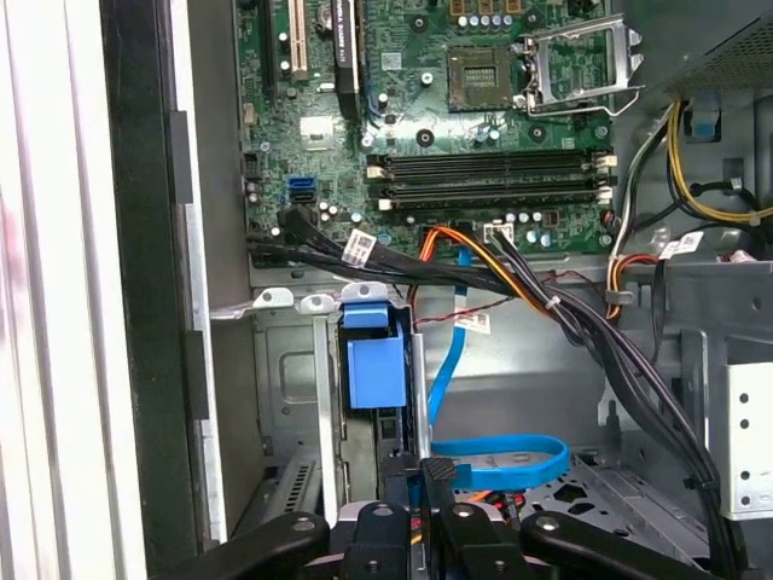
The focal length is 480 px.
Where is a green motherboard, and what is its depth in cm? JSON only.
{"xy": [399, 135], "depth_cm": 31.7}
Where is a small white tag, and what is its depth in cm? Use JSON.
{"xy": [360, 244], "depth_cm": 24.8}
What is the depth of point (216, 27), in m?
0.272
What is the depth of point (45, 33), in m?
0.328
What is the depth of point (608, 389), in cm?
28.2
